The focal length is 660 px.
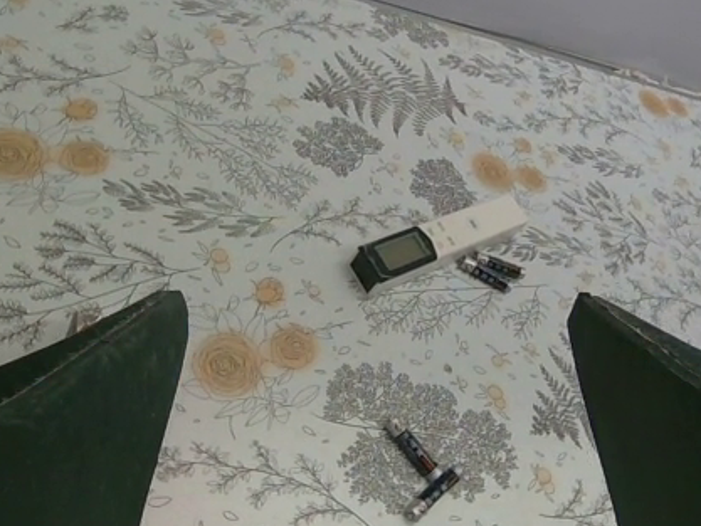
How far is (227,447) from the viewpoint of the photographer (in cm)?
36.0

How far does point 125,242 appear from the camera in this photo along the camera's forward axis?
15.71 inches

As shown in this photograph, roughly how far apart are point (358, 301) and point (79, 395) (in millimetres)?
338

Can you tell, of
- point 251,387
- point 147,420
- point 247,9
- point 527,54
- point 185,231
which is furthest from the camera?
point 527,54

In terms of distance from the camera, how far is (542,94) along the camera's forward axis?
2.102ft

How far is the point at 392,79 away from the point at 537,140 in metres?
0.148

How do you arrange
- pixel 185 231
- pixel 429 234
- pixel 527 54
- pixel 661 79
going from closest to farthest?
pixel 185 231 < pixel 429 234 < pixel 527 54 < pixel 661 79

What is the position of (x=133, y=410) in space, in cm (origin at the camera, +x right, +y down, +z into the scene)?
(-4.0, 2.7, 12.4)

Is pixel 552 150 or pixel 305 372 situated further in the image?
pixel 552 150

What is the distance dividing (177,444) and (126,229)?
0.436ft

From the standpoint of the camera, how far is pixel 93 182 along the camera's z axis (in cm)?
41.1

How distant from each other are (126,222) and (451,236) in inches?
8.45

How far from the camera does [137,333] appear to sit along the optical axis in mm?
126

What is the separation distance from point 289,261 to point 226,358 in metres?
0.081

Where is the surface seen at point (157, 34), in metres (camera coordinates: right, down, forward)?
(-0.144, -0.171, 0.492)

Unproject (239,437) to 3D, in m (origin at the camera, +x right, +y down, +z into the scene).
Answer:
(-0.060, 0.094, 0.366)

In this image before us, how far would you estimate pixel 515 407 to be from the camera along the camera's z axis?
441 mm

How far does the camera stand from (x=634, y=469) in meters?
0.113

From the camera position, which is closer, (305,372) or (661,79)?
(305,372)

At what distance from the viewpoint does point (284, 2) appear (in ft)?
1.860

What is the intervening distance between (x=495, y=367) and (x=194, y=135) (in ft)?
0.858

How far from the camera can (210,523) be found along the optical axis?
33.9 centimetres

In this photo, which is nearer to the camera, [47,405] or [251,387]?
[47,405]
